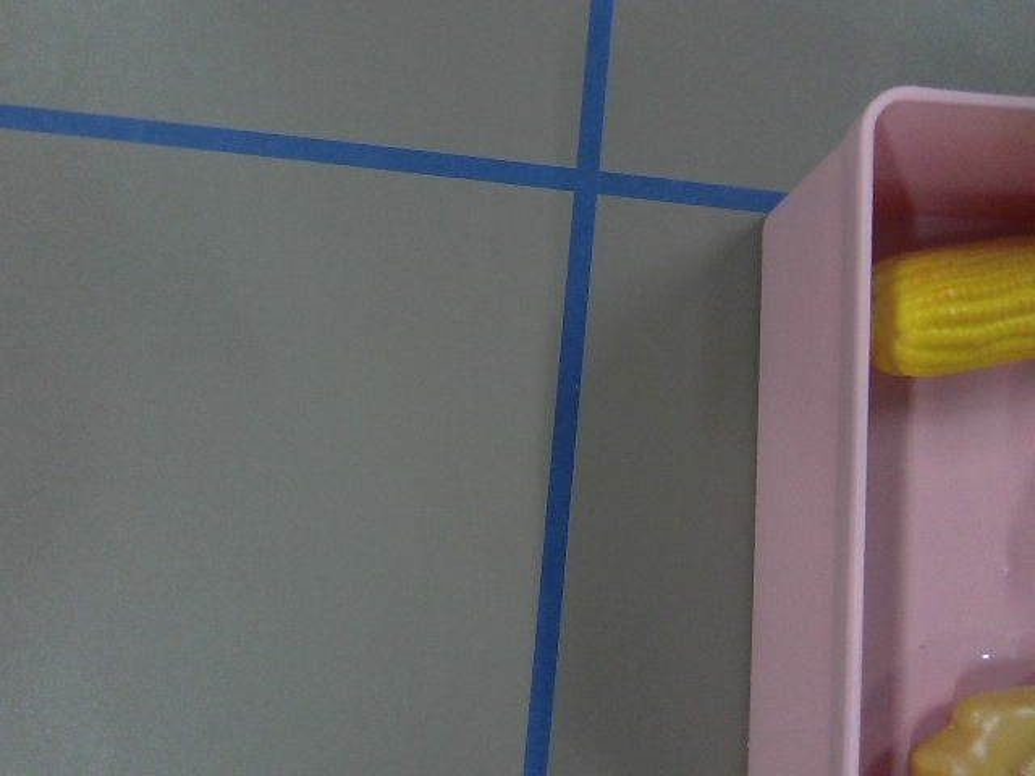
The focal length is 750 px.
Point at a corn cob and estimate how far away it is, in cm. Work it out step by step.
Pixel: (954, 307)
Edge pixels: (947, 247), (961, 371)
Size in the image = √((961 - 947)² + (371 - 247)²) = 125 px
Actual size ≈ 4.9 cm
Distance = focal length · actual size / size in the image = 750 · 4.9 / 125 = 29.4 cm
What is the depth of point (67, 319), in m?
0.31
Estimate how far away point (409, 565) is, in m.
0.32
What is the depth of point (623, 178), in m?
0.33
